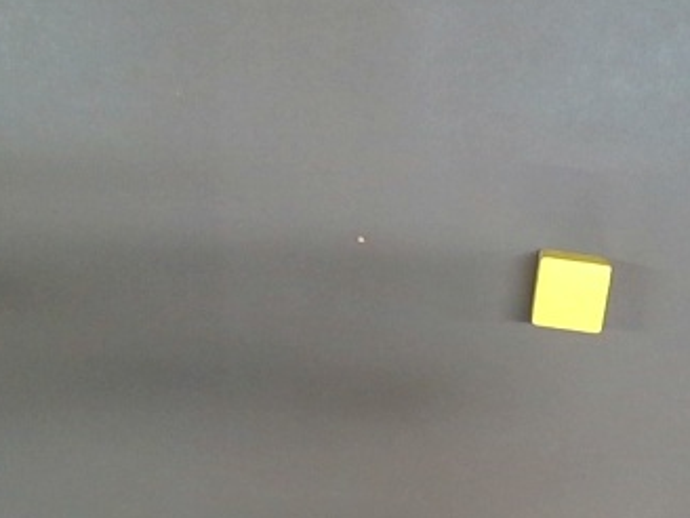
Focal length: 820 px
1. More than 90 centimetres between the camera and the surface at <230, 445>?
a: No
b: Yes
a: No
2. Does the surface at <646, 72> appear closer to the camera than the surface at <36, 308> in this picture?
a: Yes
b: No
a: Yes
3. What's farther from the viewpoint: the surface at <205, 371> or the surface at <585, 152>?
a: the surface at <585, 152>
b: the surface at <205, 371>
b: the surface at <205, 371>
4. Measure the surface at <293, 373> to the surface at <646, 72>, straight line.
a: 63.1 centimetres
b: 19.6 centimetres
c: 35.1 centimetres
c: 35.1 centimetres
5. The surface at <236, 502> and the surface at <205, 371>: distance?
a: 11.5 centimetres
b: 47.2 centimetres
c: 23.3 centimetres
a: 11.5 centimetres
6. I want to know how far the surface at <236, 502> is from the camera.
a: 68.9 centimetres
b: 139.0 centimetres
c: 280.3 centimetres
a: 68.9 centimetres
